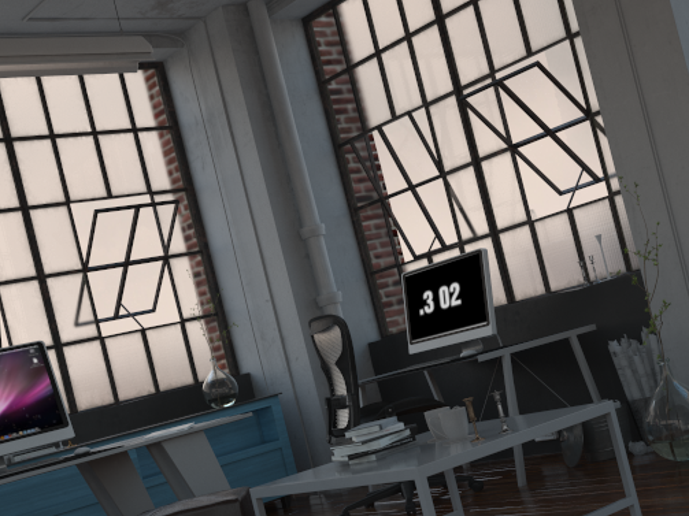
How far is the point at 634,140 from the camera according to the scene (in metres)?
6.08

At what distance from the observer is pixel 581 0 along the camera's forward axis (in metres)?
6.23

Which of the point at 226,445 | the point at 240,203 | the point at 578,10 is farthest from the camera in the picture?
the point at 240,203

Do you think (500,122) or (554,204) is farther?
(554,204)

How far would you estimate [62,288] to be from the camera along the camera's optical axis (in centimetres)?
786

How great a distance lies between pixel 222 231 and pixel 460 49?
2.14 meters

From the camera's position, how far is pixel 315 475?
172 inches

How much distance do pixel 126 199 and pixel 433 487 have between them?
32615 millimetres

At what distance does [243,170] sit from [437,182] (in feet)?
4.37

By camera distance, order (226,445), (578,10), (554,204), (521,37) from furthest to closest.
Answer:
(554,204)
(226,445)
(521,37)
(578,10)

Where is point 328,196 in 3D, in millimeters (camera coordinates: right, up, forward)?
(-108, 414, 8247)

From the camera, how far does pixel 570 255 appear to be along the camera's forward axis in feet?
22.7

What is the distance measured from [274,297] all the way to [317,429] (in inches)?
35.9

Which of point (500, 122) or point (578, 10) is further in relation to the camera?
point (500, 122)

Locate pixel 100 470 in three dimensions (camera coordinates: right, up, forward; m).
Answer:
(-1.22, -1.06, 6.09)

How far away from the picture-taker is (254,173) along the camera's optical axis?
803 centimetres

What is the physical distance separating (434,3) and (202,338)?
277 centimetres

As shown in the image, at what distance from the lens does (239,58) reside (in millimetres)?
8038

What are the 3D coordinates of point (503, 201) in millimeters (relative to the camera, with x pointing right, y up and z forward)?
(954, 336, 7266)

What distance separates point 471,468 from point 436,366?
1241 mm

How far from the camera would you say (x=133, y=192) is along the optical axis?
27.3 feet

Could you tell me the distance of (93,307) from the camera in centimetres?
795

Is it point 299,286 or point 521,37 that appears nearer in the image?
point 521,37
